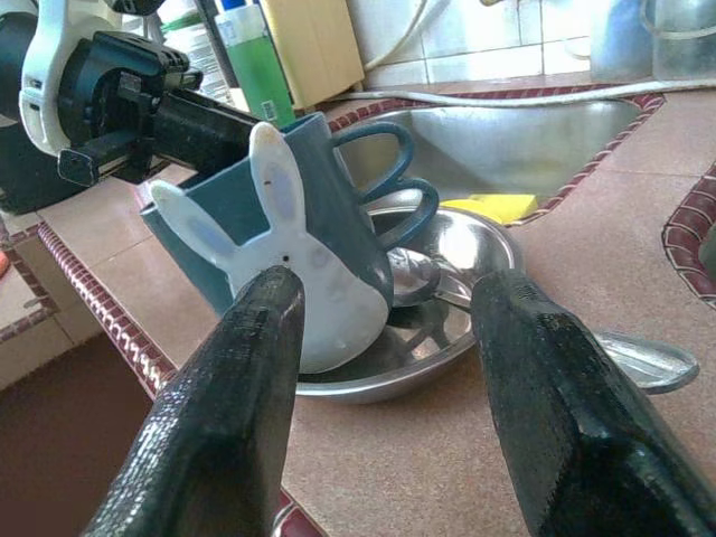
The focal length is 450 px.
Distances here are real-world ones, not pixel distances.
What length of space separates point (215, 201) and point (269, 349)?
0.093 meters

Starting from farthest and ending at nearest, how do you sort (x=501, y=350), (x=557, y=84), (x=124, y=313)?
(x=557, y=84) → (x=124, y=313) → (x=501, y=350)

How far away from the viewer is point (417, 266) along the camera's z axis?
0.226 m

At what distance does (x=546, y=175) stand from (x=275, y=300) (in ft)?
1.698

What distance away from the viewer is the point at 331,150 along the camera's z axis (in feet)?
0.562

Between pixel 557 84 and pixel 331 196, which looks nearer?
pixel 331 196

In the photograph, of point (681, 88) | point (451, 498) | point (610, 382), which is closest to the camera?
point (610, 382)

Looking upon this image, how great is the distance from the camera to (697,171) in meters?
0.269

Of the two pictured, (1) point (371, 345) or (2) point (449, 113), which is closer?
(1) point (371, 345)

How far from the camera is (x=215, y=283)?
170mm

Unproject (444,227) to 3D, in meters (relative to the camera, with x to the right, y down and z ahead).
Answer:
(0.047, -0.019, 0.244)

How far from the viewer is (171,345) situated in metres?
0.264

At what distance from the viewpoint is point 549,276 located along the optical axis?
0.222 meters

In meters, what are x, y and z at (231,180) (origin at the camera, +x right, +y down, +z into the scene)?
(-0.041, -0.027, 0.148)

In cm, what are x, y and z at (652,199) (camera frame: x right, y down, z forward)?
(16.8, -3.6, 25.6)

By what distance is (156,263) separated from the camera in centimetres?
37.9

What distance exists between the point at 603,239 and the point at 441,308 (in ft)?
0.312

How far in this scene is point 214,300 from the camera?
175 millimetres

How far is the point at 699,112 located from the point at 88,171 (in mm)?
407

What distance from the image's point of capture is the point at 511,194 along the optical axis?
0.581m

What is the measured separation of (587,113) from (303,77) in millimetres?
396

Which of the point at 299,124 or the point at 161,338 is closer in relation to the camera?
the point at 299,124

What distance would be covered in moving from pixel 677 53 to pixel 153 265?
466mm
